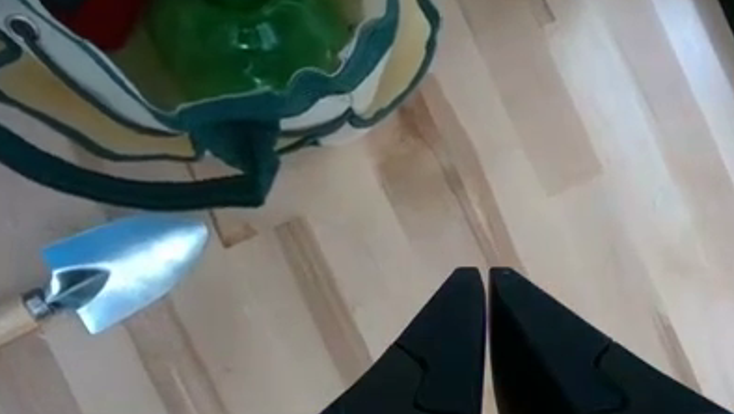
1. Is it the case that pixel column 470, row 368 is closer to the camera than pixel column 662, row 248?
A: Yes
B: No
A
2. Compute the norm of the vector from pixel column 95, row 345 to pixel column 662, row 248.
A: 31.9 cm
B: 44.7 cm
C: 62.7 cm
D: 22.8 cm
A
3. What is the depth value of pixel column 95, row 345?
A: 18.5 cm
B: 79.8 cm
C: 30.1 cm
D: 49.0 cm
C
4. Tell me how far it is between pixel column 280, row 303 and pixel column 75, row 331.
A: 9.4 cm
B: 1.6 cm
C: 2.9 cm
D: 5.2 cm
A
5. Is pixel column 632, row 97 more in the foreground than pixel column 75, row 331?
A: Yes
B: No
B
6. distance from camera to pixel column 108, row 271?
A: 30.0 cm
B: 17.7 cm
A
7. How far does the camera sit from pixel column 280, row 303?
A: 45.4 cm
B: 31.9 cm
B
